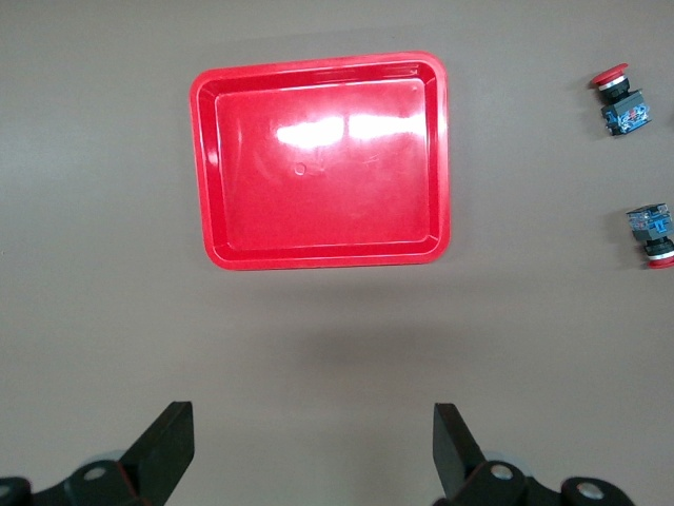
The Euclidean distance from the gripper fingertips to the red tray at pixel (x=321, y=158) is 437 millimeters.
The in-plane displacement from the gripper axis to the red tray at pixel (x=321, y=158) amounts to 16 millimeters to the left and 161 millimeters up.
